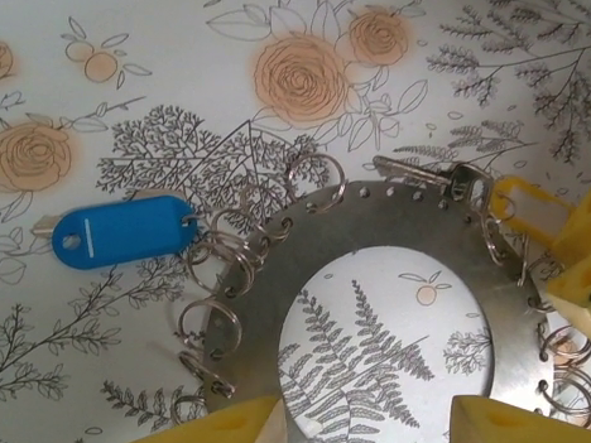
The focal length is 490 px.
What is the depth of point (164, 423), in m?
0.171
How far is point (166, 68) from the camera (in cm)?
19.5
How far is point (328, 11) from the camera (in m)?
0.216
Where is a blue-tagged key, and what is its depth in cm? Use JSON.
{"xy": [110, 234], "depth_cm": 17.4}
